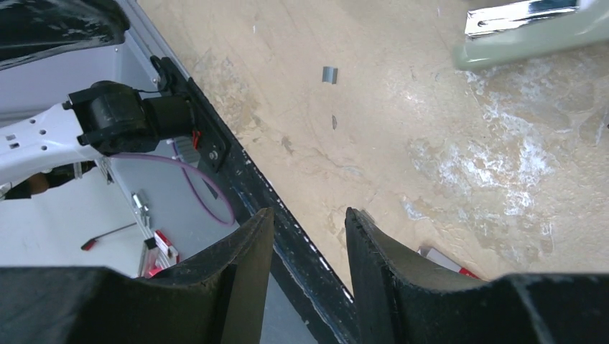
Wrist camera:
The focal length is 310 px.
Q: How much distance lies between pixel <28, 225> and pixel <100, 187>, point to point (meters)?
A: The distance is about 0.521 m.
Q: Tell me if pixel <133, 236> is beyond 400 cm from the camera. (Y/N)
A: N
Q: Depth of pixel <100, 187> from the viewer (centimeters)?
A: Close to 257.7 cm.
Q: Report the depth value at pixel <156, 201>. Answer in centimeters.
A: 71.3 cm from the camera.
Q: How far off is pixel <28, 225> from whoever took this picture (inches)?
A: Maybe 88.3 in.
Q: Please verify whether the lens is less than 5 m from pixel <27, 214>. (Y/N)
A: Y
